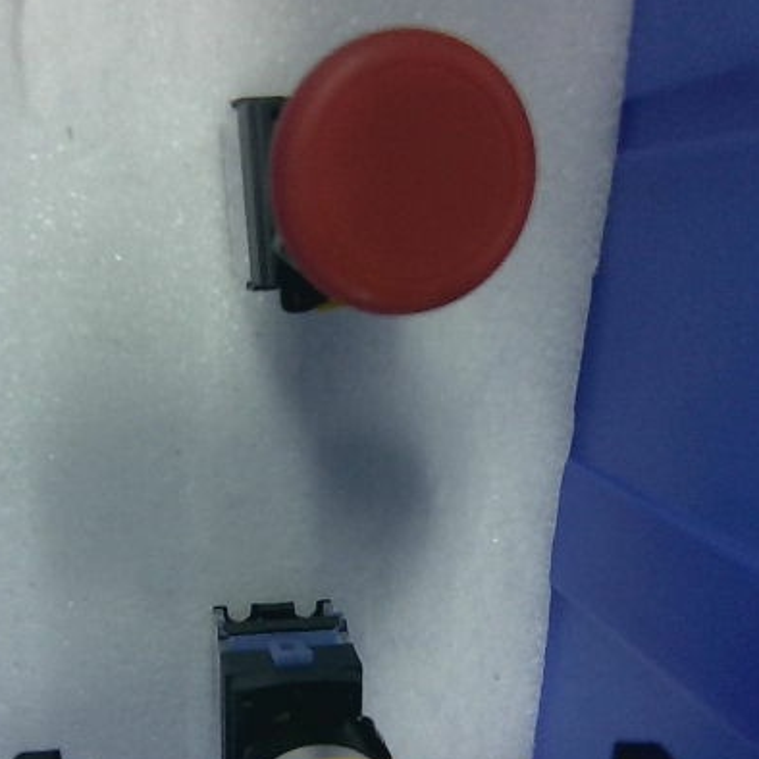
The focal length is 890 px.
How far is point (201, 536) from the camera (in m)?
0.209
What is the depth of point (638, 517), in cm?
18.9
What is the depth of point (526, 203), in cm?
12.5
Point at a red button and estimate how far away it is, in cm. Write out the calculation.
Pixel: (403, 143)
Opposite edges: (403, 29), (403, 313)
Span in the image = 313 - 29 = 284 px
Real span ~ 3.7 cm
Depth = focal length * real span / span in the image = 890 * 3.7 / 284 = 11.6 cm
